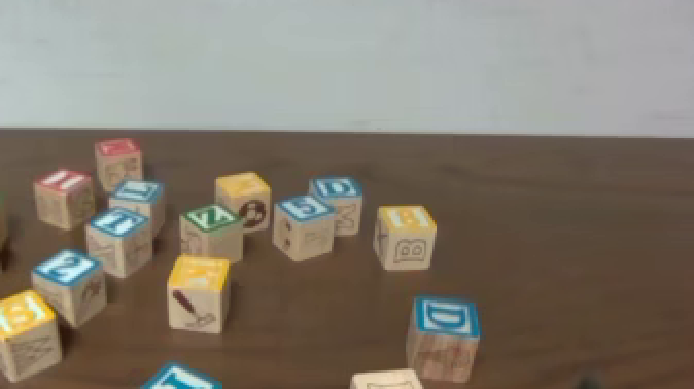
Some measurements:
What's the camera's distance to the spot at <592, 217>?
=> I'd say 525 mm.
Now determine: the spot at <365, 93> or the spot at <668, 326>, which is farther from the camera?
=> My answer is the spot at <365, 93>.
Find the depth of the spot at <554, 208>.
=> About 530 mm.
